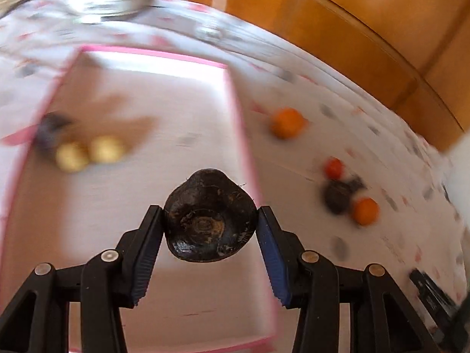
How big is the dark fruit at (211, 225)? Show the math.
Real size ≈ 4.4 cm
Edge pixels: (178, 186), (235, 253)
Size in pixels = √((235 − 178)² + (253 − 186)²) = 88 px
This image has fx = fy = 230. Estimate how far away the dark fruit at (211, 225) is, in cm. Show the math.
Distance from the camera = focal length × real size ÷ size in pixels = 230 × 4.4 ÷ 88 = 11.5 cm
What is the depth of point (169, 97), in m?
0.26
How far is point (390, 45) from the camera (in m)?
0.39
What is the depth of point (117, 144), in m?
0.18
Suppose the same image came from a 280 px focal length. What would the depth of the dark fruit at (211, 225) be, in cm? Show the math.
Distance from the camera = focal length × real size ÷ size in pixels = 280 × 4.4 ÷ 88 = 14.0 cm
